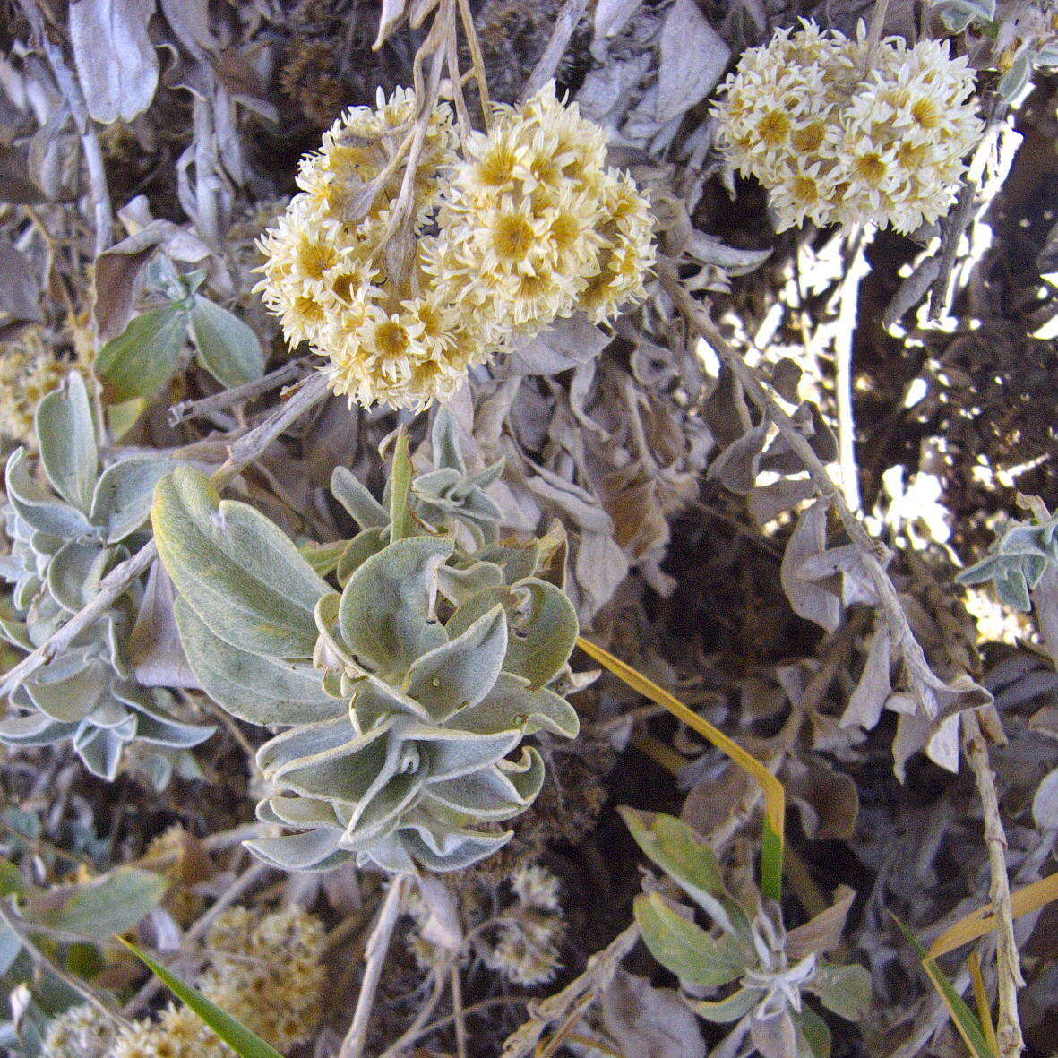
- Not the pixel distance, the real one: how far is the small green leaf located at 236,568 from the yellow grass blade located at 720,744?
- 10 cm
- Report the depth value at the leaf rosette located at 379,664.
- 21 cm
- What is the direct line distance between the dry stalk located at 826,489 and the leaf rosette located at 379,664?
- 9 cm
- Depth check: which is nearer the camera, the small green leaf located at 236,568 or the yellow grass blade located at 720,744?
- The small green leaf
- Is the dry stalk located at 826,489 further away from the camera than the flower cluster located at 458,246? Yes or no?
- Yes
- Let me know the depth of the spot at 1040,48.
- 22 cm
